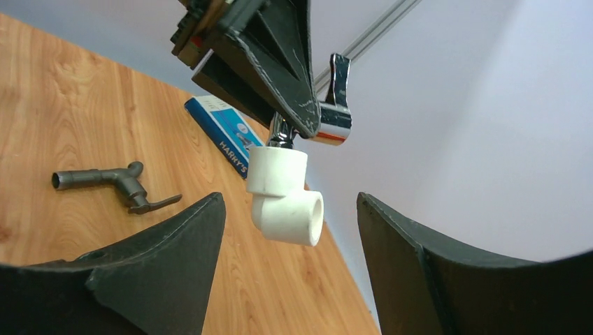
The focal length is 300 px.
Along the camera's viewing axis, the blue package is 24 inches out.
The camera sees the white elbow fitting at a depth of 7 inches.
